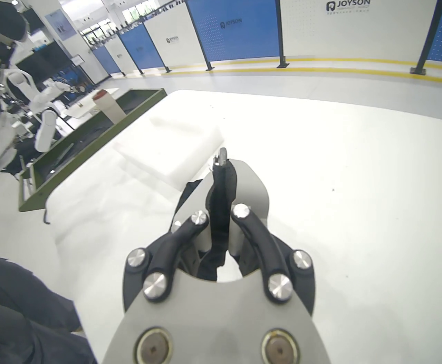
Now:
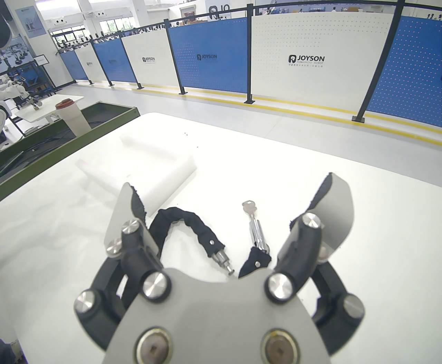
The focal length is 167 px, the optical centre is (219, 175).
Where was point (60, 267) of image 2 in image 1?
[107, 237]
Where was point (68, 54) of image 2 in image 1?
[100, 50]
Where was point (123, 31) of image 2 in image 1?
[145, 15]
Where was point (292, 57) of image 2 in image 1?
[330, 4]
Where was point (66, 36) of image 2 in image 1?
[95, 32]
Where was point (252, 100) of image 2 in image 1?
[286, 63]
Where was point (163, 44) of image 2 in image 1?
[184, 20]
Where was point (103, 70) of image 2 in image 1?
[132, 60]
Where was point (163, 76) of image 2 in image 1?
[189, 54]
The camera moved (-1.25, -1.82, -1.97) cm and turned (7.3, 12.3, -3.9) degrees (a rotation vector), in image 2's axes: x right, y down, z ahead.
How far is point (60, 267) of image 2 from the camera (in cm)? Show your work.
Match in image 1: (107, 237)
Lens distortion: too large to triangulate
Depth ≈ 26.1 cm
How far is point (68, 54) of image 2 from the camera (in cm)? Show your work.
Match in image 1: (100, 50)
Lens distortion: too large to triangulate
Depth ≈ 404.2 cm
